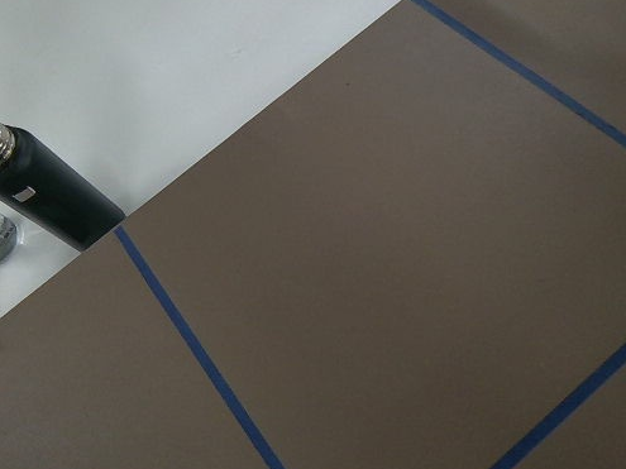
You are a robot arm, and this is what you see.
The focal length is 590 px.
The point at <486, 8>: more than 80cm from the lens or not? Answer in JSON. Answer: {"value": false}
